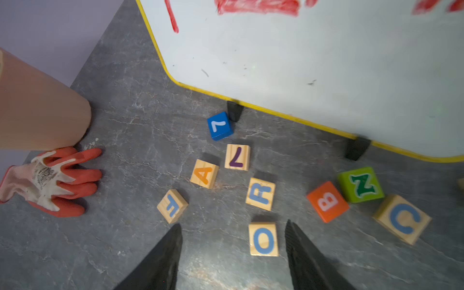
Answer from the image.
The distance from the fingertips to the block is 12.5 centimeters.
To line the gripper up with the orange glove, it needs to move 30.4 centimeters to the left.
For the fingertips to be even with the orange glove, the arm must advance 14.9 centimeters.
